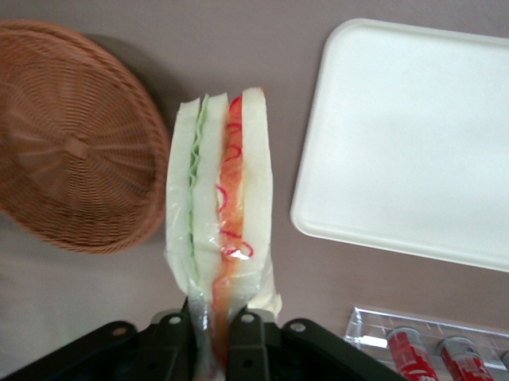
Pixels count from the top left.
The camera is 38 cm above the table.
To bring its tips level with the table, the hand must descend 26 cm.
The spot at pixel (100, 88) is 2 cm above the table.
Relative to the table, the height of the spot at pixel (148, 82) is 0 cm.
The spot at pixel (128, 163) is 2 cm above the table.
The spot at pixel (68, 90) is 2 cm above the table.
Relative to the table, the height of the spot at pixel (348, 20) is 0 cm.
